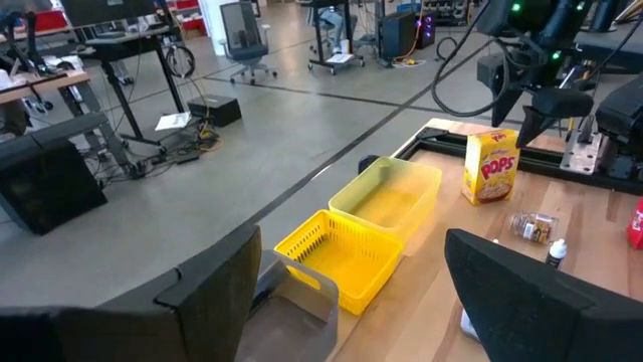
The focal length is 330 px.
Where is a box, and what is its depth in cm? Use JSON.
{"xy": [492, 151], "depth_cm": 52.3}
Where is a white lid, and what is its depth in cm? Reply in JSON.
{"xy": [559, 246], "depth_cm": 43.0}
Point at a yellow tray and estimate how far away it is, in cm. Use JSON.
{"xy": [349, 251], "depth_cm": 51.6}
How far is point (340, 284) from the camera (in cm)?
46.9
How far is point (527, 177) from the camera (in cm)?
62.6
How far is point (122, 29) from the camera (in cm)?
269.3
